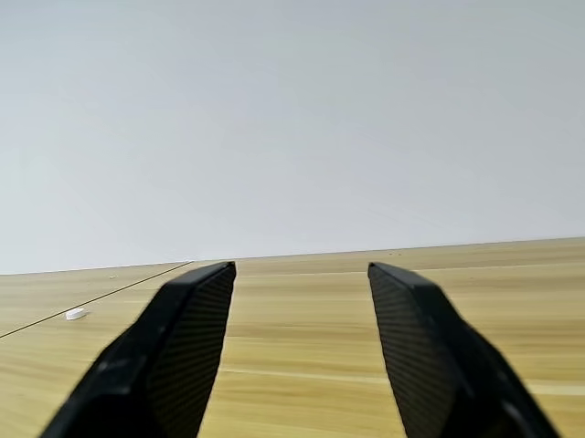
1. Order the small white scrap at x=75, y=314 and the spot at x=154, y=260 by distance to the camera: which is closest?
small white scrap at x=75, y=314
2. the spot at x=382, y=291 or the spot at x=274, y=190 nearer to camera
spot at x=382, y=291
3. In this picture, how far from the camera is the spot at x=153, y=275 (centimeters)? Number only.
66.2
